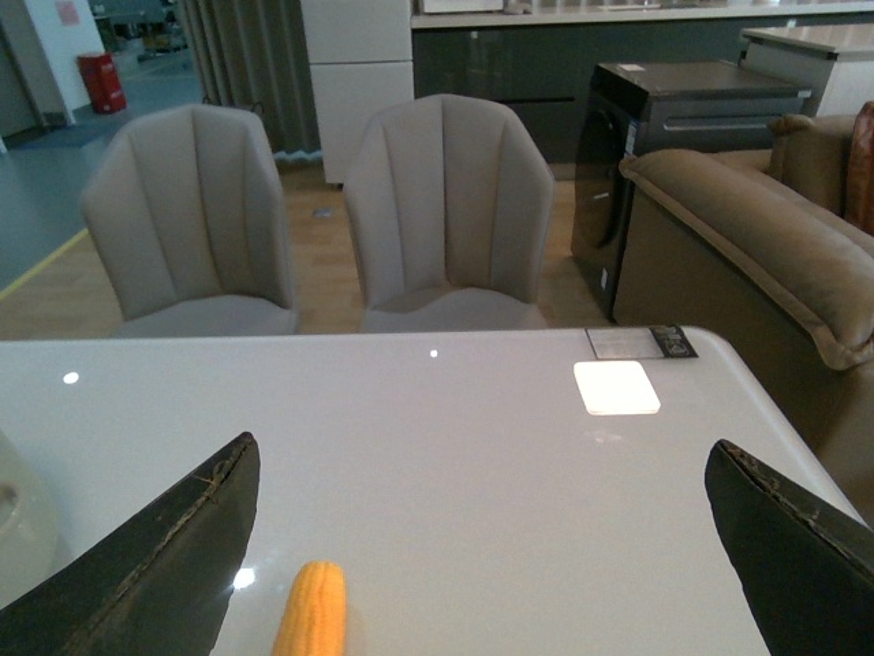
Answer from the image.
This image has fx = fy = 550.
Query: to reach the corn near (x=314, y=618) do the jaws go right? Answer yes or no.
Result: no
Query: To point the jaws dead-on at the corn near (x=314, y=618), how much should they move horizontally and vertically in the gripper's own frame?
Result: 9.2 centimetres to the left and 28.4 centimetres down
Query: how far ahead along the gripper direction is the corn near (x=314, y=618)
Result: approximately 14.7 centimetres
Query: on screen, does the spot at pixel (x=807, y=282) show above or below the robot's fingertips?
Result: above
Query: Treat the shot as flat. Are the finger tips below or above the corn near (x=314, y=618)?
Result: above
